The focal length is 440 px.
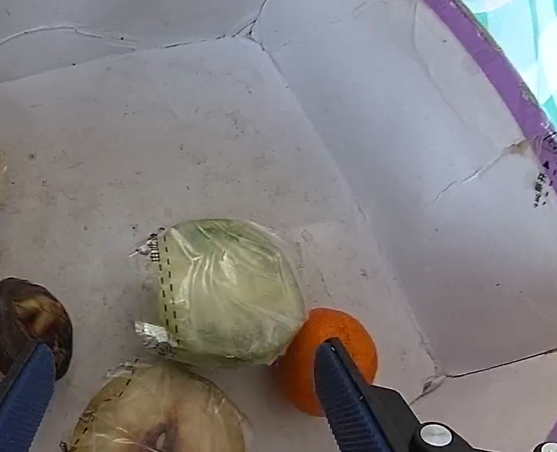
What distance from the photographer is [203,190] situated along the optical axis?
0.698ft

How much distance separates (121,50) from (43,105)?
0.056 metres

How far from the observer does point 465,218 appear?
0.199 metres

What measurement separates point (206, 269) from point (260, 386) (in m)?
0.064

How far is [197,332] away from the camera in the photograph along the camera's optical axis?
144 millimetres

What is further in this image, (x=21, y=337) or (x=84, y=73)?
(x=84, y=73)

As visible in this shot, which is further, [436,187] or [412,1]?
[436,187]

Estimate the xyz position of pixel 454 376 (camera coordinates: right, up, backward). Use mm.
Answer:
(97, -77, -212)

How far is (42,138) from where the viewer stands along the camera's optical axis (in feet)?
0.623

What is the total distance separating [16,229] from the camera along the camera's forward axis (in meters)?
0.169

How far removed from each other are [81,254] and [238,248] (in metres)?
0.070

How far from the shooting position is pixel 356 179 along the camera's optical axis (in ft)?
0.799

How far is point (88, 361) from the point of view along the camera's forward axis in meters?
0.161

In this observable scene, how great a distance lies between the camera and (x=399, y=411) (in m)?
0.086

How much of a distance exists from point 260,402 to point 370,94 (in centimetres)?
16.0

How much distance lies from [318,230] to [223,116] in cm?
8.0

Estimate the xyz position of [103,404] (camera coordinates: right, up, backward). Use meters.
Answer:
(-0.058, -0.062, -0.133)

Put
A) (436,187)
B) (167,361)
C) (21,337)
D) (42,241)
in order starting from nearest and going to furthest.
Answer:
(21,337), (167,361), (42,241), (436,187)

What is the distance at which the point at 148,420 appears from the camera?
0.134m

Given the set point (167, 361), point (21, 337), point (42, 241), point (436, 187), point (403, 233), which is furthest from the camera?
point (403, 233)

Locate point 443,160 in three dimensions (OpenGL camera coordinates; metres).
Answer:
(0.081, 0.031, -0.201)

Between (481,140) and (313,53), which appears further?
(313,53)

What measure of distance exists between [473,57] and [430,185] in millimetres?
66
